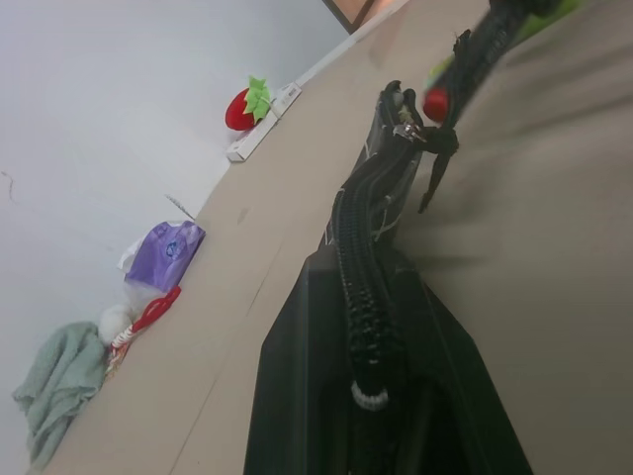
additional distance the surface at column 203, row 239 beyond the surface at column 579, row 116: 39.8 centimeters
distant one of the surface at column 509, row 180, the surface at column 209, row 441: the surface at column 209, row 441
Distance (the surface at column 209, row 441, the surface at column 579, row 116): 27.5 centimeters
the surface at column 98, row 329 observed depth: 54.4 centimeters
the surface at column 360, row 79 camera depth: 50.8 centimeters
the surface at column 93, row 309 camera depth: 58.2 centimeters
